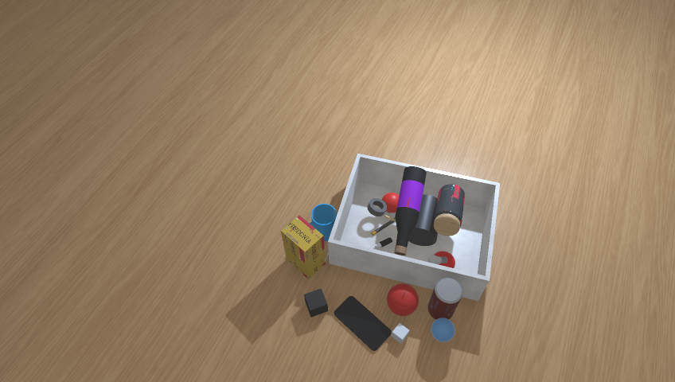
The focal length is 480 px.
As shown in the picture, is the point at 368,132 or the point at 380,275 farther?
the point at 368,132

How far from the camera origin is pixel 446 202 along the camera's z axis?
1227 mm

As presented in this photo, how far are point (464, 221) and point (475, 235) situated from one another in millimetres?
53

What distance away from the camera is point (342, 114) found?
163.7 cm

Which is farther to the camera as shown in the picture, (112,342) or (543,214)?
(543,214)

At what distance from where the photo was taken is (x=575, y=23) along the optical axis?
1914mm

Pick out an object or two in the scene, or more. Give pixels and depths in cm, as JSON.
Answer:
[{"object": "ball", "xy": [442, 329], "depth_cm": 114.5}, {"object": "jar", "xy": [449, 210], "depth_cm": 120.0}, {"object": "cube", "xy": [316, 302], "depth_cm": 119.6}, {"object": "can", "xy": [445, 298], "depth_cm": 111.9}]

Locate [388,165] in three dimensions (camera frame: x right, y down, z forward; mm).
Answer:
(144, -71, 1370)

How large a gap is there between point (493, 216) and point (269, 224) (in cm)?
61.5

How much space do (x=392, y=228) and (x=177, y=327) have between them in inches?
24.68

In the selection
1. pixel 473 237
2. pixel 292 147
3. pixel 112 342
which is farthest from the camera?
pixel 292 147

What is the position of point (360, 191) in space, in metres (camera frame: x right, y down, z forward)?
(0.070, 0.001, 1.446)

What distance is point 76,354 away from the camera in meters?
1.18

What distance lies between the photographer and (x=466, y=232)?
53.49 inches

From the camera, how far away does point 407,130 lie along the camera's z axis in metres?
1.59

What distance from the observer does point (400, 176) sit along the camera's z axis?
139.2 cm

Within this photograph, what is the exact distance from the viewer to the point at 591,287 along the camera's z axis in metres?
1.26

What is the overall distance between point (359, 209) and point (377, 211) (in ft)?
0.30
